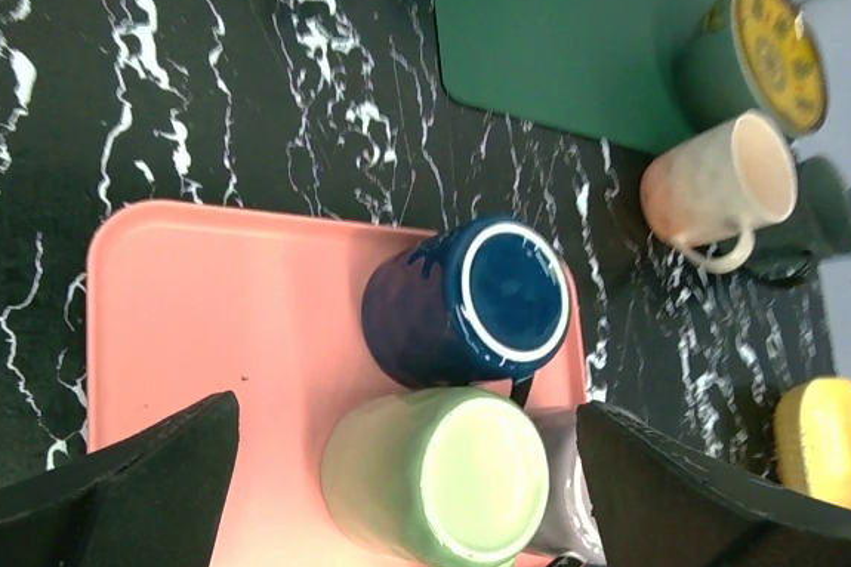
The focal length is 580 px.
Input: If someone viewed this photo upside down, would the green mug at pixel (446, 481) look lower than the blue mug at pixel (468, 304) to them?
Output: No
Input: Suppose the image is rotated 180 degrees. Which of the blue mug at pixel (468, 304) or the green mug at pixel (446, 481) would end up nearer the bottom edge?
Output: The blue mug
